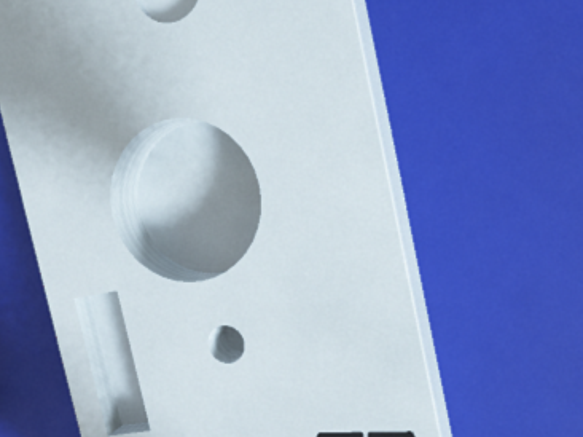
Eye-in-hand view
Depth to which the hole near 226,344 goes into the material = 0.5 inches
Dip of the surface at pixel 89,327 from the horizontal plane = 87 deg
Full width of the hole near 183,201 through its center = 1.9 inches
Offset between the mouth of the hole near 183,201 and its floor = 0.6 inches
